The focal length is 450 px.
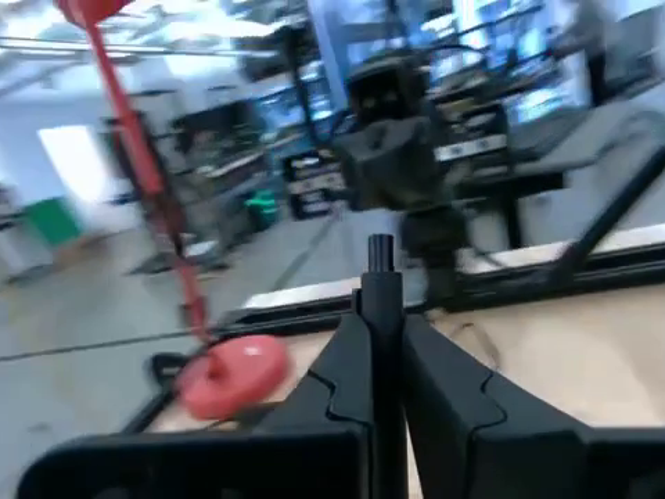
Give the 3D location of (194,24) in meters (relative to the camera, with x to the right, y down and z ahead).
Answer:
(-1.579, -2.586, 5.192)

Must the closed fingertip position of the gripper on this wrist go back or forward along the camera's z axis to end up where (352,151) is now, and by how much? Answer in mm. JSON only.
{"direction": "forward", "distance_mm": 216}

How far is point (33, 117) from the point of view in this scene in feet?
17.132

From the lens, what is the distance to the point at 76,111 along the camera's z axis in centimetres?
535.1

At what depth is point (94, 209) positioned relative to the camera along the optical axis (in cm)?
568.4

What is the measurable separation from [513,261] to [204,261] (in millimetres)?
4082

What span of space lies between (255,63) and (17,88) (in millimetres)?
2660

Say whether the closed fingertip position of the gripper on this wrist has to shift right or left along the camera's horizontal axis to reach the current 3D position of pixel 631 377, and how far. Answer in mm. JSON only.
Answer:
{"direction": "right", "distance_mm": 258}

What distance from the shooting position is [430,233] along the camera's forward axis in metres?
0.554

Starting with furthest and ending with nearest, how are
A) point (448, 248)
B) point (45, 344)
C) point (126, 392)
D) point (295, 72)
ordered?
point (45, 344)
point (126, 392)
point (295, 72)
point (448, 248)

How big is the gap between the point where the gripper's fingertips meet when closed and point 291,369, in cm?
49.9

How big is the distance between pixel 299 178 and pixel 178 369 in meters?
0.402

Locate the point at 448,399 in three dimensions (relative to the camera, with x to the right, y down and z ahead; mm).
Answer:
(17, 23, 67)

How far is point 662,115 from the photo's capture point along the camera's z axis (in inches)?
17.21

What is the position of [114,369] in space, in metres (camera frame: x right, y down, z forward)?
(-1.438, 0.791, 2.974)

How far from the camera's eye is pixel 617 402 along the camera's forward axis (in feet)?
1.227

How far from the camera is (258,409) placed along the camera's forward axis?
1.596ft

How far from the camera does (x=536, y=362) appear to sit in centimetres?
45.3

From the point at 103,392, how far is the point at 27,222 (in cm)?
378.2

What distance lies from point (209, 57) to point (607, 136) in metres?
5.212

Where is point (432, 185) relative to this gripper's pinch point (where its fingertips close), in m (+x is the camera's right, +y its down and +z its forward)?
(0.063, -0.069, 0.227)

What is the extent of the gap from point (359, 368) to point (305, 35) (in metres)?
1.241

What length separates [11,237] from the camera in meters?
5.428

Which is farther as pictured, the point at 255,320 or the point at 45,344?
the point at 45,344

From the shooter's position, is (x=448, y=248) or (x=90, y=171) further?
(x=90, y=171)

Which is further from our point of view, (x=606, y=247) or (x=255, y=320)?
(x=255, y=320)

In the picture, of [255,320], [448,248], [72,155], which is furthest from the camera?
[72,155]
